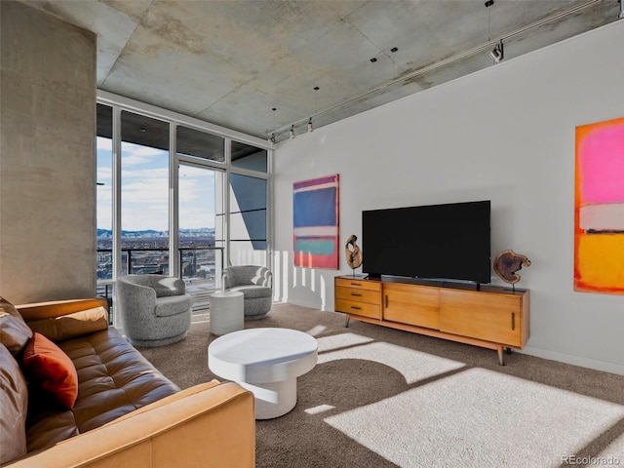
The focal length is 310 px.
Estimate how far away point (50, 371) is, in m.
1.417
